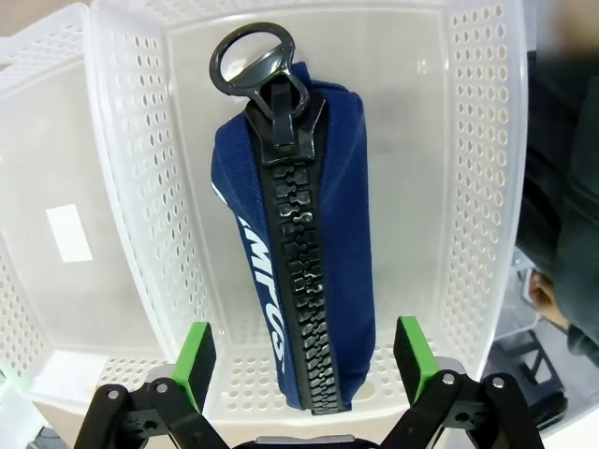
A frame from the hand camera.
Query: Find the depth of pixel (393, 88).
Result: 20.4 centimetres
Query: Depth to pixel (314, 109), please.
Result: 13.4 centimetres
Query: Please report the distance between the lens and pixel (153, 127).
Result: 18.3 centimetres
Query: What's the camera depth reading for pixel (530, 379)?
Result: 127.2 centimetres
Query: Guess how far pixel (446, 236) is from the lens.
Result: 24.4 centimetres
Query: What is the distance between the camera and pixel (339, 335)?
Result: 18.0 centimetres
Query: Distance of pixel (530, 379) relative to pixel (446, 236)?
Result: 160.8 centimetres
